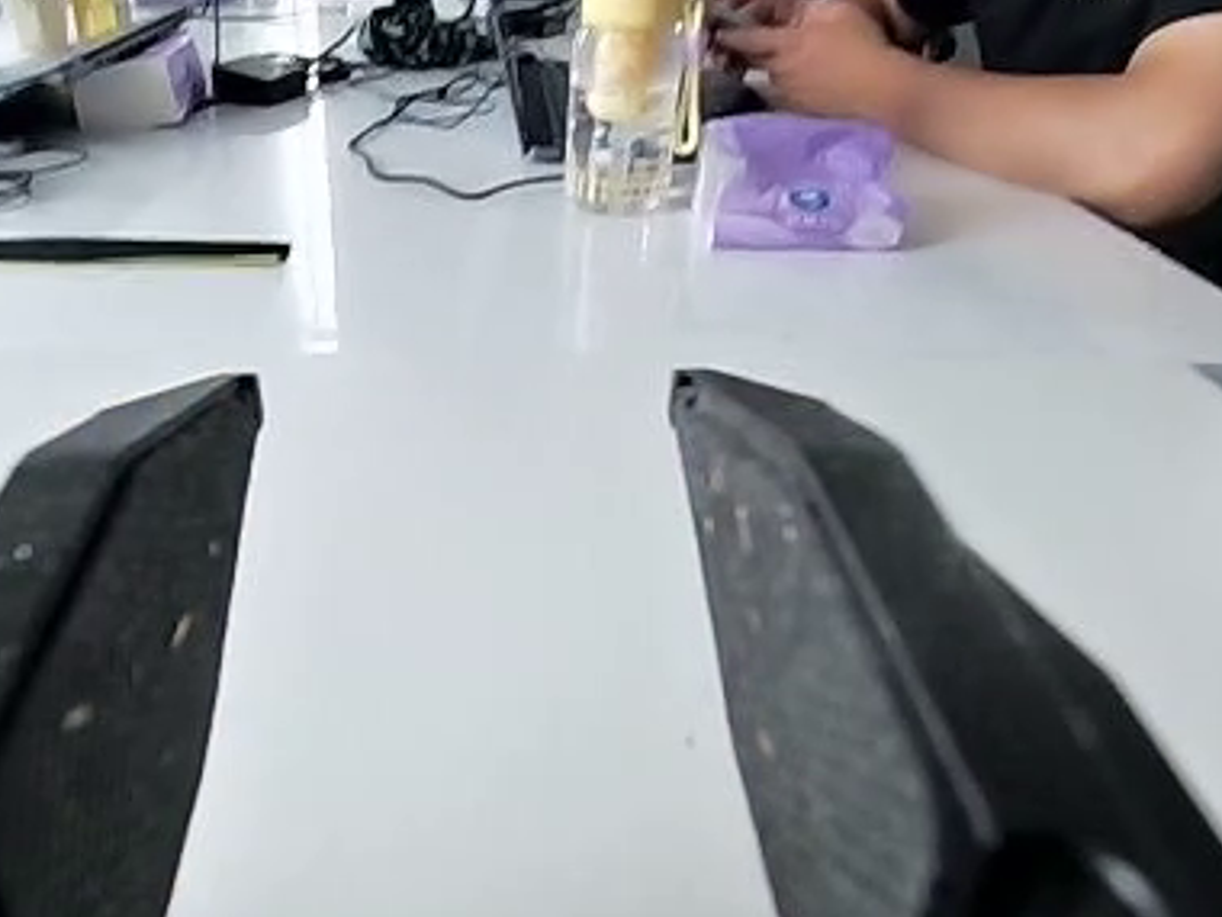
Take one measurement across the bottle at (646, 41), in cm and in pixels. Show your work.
Actual size ≈ 7.6 cm
Opposite edges: (578, 39), (693, 44)
Size in the image = √((693 - 578)² + (44 - 39)²) = 115 px
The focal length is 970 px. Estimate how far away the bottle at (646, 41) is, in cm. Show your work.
Distance from the camera = focal length × actual size / size in the image = 970 × 7.6 / 115 = 64.1 cm
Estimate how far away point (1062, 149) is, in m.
0.695
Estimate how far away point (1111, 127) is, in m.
0.676
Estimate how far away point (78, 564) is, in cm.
6.4
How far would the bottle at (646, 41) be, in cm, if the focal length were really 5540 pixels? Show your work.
Distance from the camera = focal length × actual size / size in the image = 5540 × 7.6 / 115 = 366.1 cm
